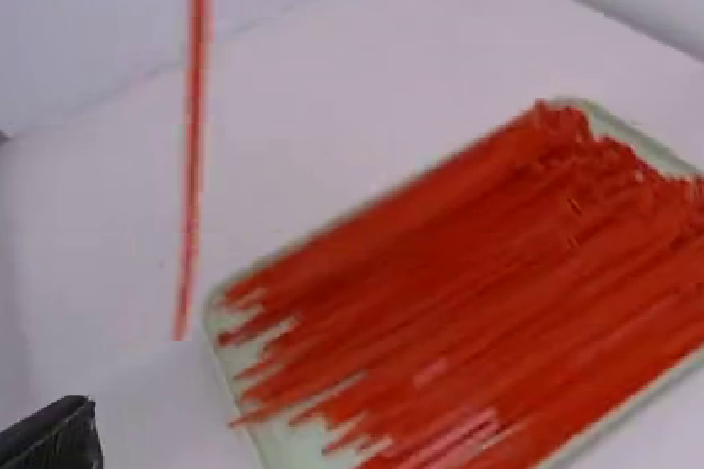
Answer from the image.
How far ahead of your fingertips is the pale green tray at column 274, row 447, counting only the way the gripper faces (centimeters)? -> 23.2
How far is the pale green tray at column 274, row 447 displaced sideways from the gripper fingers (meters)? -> left 0.092
